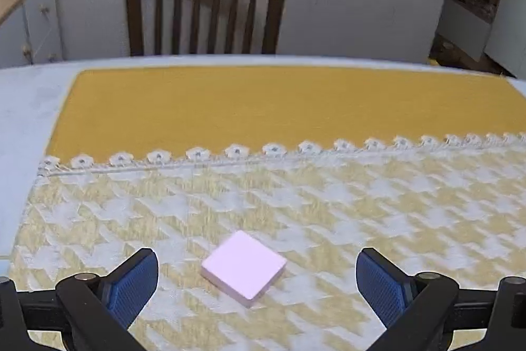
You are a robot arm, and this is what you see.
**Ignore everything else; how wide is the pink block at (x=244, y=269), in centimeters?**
It's about 4.4 cm across.

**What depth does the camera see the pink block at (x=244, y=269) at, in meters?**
0.249 m, roughly.

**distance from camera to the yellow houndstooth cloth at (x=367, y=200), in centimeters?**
I'd say 32.6 cm.

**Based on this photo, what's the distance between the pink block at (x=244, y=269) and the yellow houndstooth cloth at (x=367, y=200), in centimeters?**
approx 13.2 cm

